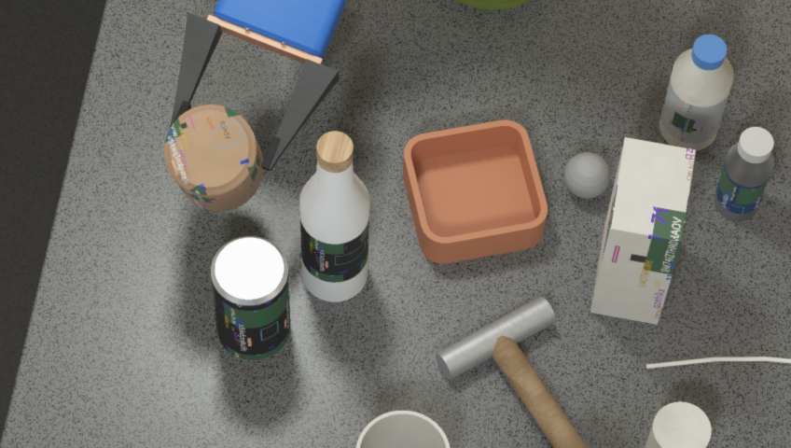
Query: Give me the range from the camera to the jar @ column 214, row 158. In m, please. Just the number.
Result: 1.91
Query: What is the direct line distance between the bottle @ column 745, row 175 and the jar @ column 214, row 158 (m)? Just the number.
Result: 0.48
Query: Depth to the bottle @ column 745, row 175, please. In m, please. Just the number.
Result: 2.02
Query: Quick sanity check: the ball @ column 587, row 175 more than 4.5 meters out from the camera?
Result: no
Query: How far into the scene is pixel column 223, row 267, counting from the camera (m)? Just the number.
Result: 1.92
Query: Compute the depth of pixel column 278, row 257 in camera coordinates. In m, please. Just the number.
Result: 1.93
